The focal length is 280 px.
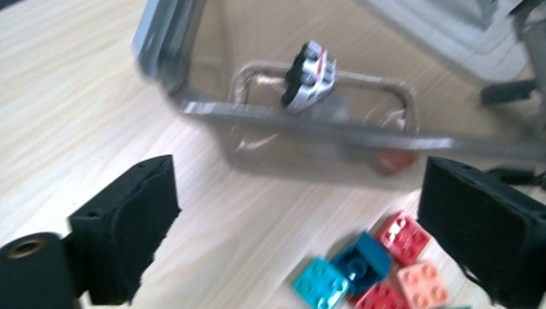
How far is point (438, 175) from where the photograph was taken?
0.09 meters

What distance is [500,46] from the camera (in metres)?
0.34

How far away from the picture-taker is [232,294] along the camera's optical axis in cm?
21.8

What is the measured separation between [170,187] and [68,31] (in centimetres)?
31.9

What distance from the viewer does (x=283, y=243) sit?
0.23 meters

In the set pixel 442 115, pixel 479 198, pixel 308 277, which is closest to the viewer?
pixel 479 198

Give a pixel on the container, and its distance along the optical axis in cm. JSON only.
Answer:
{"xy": [359, 129], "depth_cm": 13.4}

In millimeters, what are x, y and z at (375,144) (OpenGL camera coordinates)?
(49, 5, -133)

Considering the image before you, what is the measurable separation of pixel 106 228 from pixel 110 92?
0.26 m

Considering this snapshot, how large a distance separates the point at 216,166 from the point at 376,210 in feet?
0.49

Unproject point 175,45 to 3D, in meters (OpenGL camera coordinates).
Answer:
(-0.051, 0.057, -0.146)

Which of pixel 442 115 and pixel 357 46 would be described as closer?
pixel 442 115

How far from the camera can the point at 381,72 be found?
0.32 meters

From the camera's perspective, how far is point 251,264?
227mm

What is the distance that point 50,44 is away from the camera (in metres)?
0.29

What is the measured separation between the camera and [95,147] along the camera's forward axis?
25.4 cm

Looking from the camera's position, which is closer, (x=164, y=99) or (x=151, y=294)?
(x=151, y=294)

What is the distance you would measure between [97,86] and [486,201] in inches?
12.61
